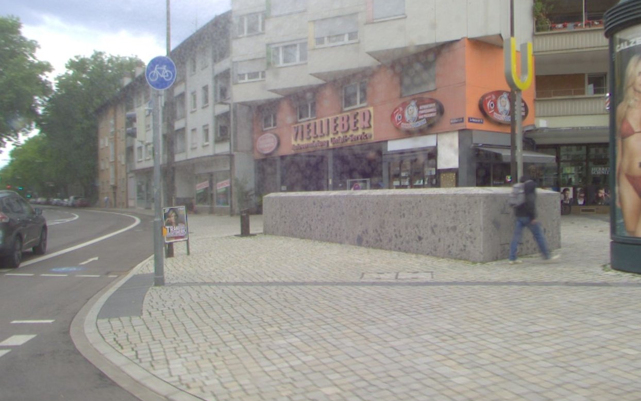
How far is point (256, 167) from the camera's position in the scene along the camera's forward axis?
34.1 metres

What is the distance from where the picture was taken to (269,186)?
34.9 metres

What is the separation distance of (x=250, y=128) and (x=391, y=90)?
14151 millimetres

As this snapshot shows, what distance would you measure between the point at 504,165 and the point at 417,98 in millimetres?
4796

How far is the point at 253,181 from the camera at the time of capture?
34.2 metres

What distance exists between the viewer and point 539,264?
9.65 metres

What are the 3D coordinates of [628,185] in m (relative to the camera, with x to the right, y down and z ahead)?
(5.22, -0.24, 8.46)

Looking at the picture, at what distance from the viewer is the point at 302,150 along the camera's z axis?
95.3ft

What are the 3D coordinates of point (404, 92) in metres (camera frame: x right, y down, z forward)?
(3.70, -4.57, 22.12)

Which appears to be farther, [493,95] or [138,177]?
[138,177]

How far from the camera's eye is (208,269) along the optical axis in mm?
10771

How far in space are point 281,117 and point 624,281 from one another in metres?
25.0

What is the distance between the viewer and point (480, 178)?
22.9 meters

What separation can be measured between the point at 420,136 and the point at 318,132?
7.74m

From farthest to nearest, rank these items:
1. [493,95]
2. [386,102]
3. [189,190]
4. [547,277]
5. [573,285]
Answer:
1. [189,190]
2. [386,102]
3. [493,95]
4. [547,277]
5. [573,285]

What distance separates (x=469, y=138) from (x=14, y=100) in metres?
66.1

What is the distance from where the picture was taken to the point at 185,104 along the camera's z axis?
44440 mm

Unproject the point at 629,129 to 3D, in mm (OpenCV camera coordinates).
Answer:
(5219, -1158, 8439)

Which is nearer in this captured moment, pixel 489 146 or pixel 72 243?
pixel 72 243

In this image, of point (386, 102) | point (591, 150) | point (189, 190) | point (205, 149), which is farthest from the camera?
point (189, 190)

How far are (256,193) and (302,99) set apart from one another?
7293mm

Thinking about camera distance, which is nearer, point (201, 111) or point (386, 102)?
point (386, 102)

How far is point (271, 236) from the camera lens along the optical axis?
1681cm
